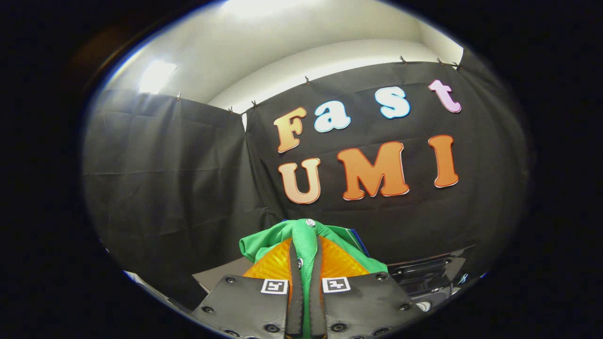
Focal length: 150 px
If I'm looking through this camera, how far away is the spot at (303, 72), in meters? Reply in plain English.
The depth of the spot at (303, 72) is 1.55m.
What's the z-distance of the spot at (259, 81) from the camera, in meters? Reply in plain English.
Along the camera's viewing axis, the spot at (259, 81) is 1.93m out.
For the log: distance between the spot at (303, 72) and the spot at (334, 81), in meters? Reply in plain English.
The distance of the spot at (303, 72) from the spot at (334, 81) is about 0.93m.
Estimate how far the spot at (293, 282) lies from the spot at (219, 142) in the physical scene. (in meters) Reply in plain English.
The distance separating the spot at (219, 142) and the spot at (293, 282) is roughly 1.27m.
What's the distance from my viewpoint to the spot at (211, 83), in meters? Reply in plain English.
Along the camera's viewing axis, the spot at (211, 83) is 1.93m out.
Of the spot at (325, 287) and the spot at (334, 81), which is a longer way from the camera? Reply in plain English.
Given the spot at (325, 287) and the spot at (334, 81), the farther one from the lens is the spot at (334, 81).
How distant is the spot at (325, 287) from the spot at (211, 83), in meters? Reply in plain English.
From the spot at (211, 83) to the spot at (325, 287) it is 3.27m.
